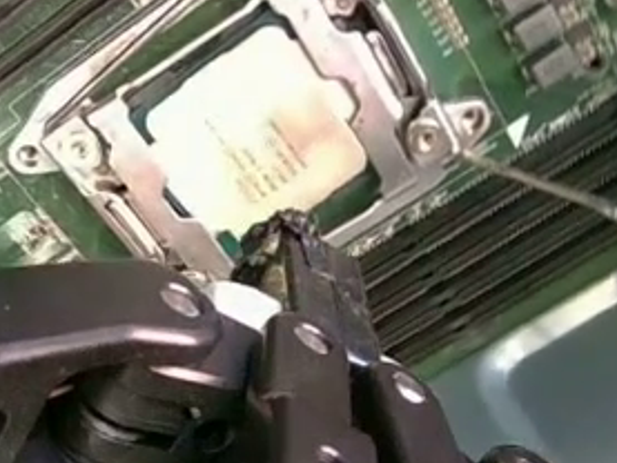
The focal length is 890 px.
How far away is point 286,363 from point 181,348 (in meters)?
0.014

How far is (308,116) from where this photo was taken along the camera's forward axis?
215 millimetres

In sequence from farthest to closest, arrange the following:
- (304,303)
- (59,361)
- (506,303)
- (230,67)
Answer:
(506,303) > (230,67) > (304,303) > (59,361)

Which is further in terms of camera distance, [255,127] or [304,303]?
[255,127]

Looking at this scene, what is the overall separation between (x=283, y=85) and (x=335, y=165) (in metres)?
0.024

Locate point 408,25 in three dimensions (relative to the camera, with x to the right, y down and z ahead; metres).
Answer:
(0.023, -0.048, 0.218)

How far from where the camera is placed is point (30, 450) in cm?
10.5

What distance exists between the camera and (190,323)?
111 mm

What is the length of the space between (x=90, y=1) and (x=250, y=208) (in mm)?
61

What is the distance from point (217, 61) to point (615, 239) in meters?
0.122

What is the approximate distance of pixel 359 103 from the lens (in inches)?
8.51

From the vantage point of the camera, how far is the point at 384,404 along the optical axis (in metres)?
0.122

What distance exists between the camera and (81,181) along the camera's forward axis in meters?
0.215

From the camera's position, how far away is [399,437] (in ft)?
0.376

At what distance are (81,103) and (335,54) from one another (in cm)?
6.0

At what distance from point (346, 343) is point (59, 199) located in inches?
4.44

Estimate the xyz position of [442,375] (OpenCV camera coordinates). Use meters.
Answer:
(0.039, 0.042, 0.260)

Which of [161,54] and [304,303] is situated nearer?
[304,303]

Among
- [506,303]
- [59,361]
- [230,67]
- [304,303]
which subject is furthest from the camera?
[506,303]

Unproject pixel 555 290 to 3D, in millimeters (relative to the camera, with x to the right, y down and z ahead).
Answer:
(70, 17, 256)

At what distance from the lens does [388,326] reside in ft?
0.815

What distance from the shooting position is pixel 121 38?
0.206m
